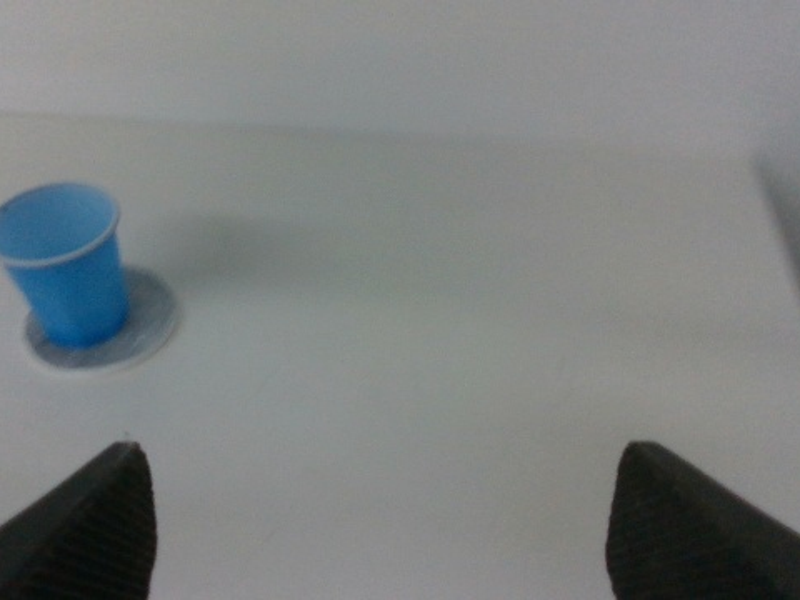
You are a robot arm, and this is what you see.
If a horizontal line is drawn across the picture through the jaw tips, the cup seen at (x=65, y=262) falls above it.
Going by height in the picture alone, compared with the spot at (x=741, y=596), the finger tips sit higher.
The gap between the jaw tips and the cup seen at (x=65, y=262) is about 12.0 inches.
